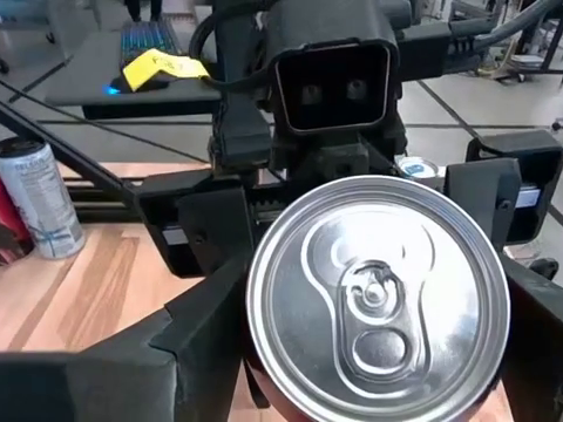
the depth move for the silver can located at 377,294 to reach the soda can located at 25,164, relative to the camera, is farther
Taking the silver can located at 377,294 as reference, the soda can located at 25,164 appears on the left side in the photo.
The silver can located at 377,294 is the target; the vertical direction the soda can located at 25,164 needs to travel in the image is down.
